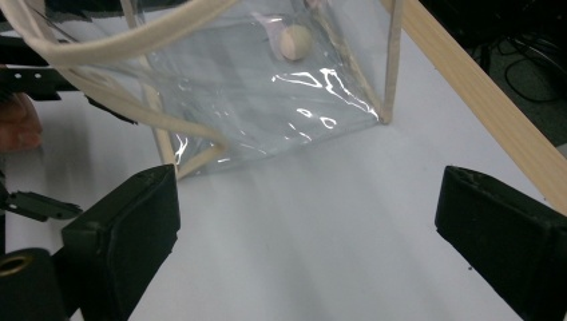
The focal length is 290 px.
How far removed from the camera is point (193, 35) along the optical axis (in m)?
0.367

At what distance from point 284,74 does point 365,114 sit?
0.109 metres

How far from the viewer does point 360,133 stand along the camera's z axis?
0.324 meters

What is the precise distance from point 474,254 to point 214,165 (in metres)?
0.240

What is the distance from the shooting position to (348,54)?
1.249 ft

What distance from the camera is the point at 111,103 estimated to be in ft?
0.493

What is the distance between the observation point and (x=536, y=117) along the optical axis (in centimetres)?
123.0

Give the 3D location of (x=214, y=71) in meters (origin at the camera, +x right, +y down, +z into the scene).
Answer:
(-0.080, -0.106, 0.344)

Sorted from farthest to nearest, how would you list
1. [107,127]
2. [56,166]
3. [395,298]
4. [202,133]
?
1. [107,127]
2. [56,166]
3. [395,298]
4. [202,133]

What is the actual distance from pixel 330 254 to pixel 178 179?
156 mm

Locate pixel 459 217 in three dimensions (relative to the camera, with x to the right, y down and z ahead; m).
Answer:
(0.051, 0.016, 0.084)

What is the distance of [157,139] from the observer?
29.4 centimetres

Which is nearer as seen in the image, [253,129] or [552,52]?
[253,129]

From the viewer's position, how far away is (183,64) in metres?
0.344

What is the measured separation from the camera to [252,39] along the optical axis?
37.6cm

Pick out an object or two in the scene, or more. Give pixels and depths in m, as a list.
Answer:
- bag (268, 86): 0.343 m
- wooden strip (482, 86): 0.407 m

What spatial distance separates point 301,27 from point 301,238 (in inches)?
11.27

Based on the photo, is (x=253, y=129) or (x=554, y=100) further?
(x=554, y=100)
